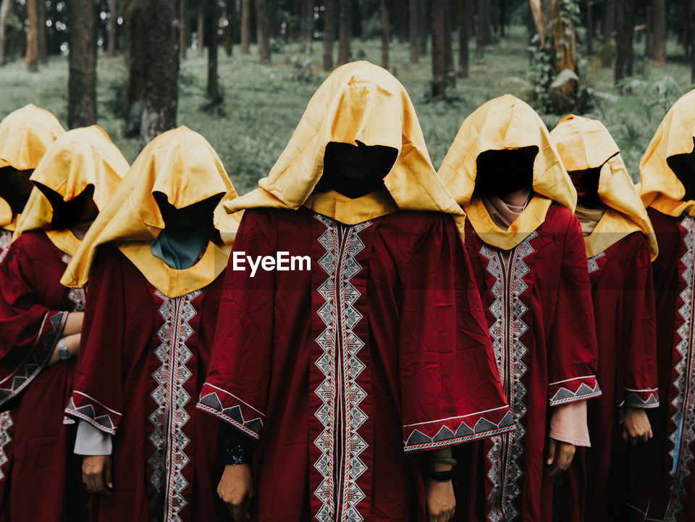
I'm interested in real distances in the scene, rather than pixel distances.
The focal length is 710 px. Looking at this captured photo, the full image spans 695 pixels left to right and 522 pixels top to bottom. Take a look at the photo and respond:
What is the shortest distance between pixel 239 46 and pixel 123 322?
39.6 meters

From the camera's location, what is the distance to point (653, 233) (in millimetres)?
3638

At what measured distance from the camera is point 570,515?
133 inches

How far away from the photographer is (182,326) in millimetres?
3047

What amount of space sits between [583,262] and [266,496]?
1.72 meters

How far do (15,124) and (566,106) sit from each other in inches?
325

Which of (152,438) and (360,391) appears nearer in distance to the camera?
(360,391)

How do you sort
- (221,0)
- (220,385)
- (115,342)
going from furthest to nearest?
1. (221,0)
2. (115,342)
3. (220,385)

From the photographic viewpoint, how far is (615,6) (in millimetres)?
28133

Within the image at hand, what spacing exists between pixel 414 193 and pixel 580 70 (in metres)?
9.30

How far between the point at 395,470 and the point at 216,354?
0.78 meters

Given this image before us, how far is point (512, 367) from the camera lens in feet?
10.4

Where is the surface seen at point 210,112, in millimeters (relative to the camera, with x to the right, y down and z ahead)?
(-3409, -3680, 17747)

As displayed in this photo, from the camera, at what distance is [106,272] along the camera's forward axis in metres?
3.03

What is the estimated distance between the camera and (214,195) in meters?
3.08

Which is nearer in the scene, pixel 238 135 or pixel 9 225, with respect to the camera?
pixel 9 225

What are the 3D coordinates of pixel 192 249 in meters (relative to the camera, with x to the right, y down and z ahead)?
(-0.68, -0.05, 3.15)

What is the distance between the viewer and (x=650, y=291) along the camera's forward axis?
3607 millimetres

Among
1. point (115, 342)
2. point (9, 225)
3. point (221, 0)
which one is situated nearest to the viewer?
point (115, 342)

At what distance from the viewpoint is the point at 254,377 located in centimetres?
257

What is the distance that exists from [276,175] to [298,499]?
1.16m

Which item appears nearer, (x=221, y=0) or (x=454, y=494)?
(x=454, y=494)

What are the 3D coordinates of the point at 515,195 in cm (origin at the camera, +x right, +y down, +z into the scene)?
(78, -31, 332)
